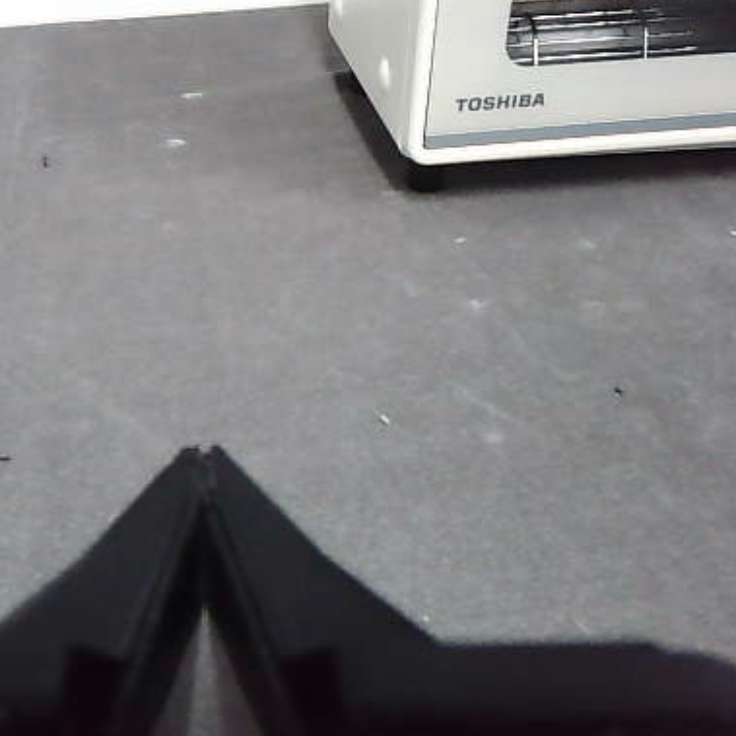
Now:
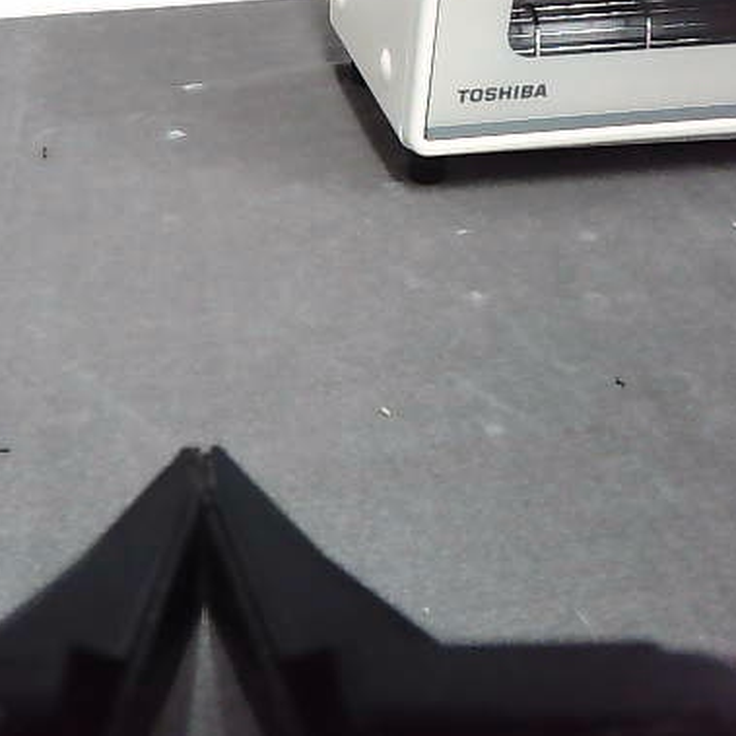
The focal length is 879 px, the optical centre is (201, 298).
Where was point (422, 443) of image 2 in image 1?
[421, 452]
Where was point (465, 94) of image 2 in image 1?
[463, 103]
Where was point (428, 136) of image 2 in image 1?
[427, 145]
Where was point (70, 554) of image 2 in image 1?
[70, 563]
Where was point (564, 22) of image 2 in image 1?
[561, 31]
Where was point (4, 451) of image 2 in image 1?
[5, 459]
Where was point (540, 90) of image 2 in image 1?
[538, 99]
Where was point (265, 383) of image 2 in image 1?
[264, 391]
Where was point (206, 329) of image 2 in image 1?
[206, 337]
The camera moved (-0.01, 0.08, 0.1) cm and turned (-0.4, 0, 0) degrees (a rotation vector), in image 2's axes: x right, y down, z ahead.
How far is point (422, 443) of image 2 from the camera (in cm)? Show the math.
Match in image 1: (421, 452)
Lens distortion: small
Without the rotation = (421, 452) rotated by (0.4, 0, 0) degrees = (421, 446)
Parallax in y = 446 - 443 = 3 px, too small to triangulate
Estimated depth ≈ 29.3 cm
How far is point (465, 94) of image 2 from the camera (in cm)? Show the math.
Match in image 1: (463, 103)
Lens distortion: small
Without the rotation = (463, 103) rotated by (0.4, 0, 0) degrees = (463, 97)
Parallax in y = 97 - 94 = 3 px, too small to triangulate
Estimated depth ≈ 40.2 cm
